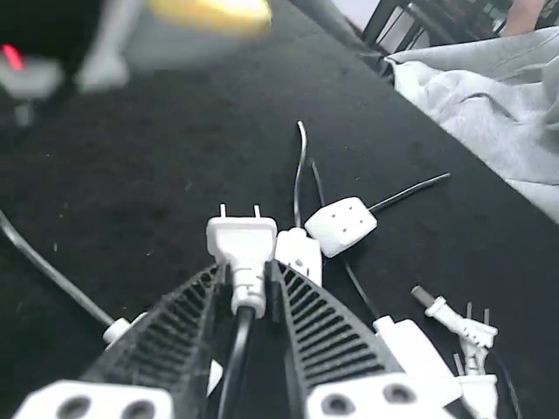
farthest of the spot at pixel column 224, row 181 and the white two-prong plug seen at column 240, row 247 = the spot at pixel column 224, row 181
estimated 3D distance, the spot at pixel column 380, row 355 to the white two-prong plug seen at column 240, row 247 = 6 cm
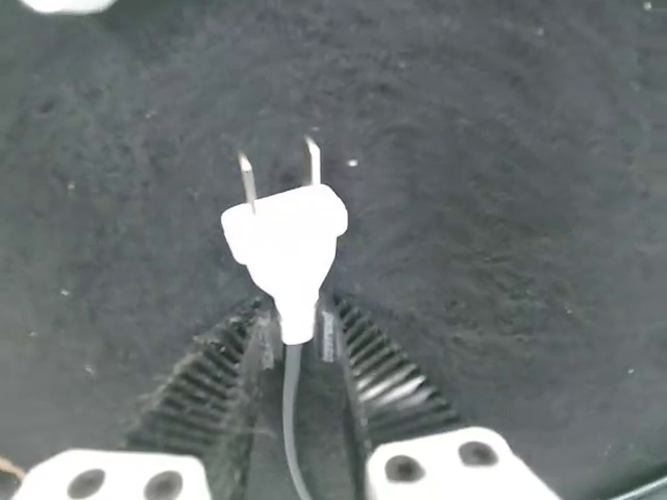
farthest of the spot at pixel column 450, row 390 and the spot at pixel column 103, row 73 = the spot at pixel column 450, row 390
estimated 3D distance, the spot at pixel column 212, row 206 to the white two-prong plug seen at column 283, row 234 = 2 cm
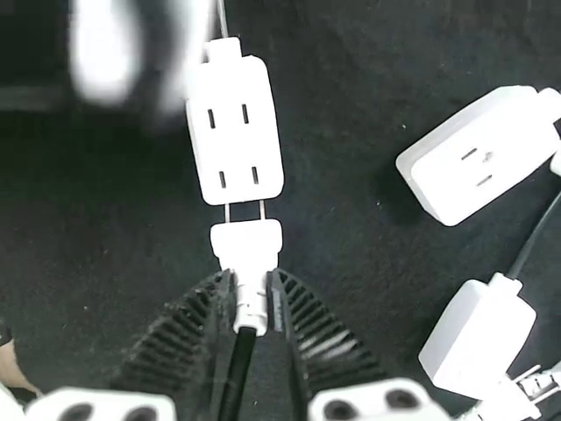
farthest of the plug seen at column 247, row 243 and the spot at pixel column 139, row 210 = the spot at pixel column 139, row 210
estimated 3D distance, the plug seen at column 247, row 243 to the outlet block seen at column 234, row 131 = 4 cm
